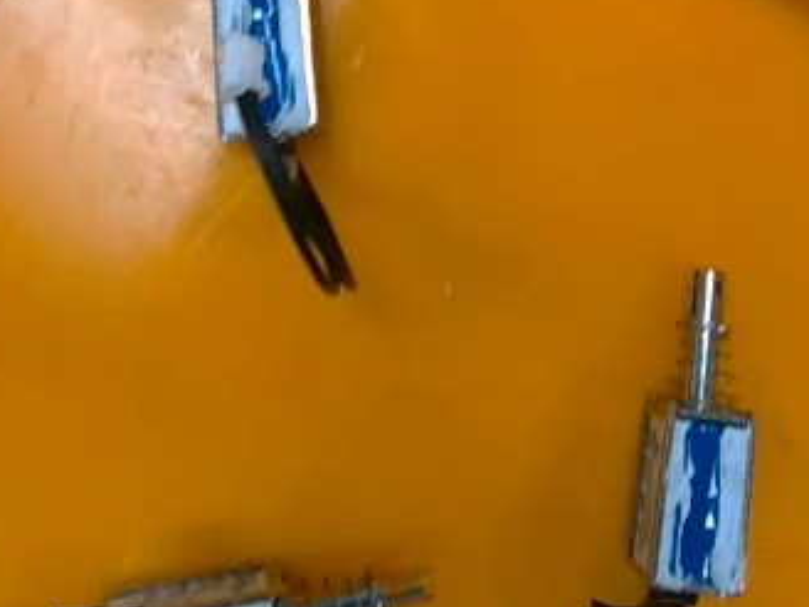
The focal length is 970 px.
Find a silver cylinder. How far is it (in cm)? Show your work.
Location: (706, 287)
Edge pixels: (700, 411), (709, 270)
Size in the image = √((709 - 700)² + (411 - 270)²) = 141 px
Real size ≈ 2.4 cm
Depth = focal length · real size / size in the image = 970 · 2.4 / 141 = 16.5 cm
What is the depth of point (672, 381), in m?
0.173
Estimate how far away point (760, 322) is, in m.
0.175
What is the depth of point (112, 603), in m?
0.162
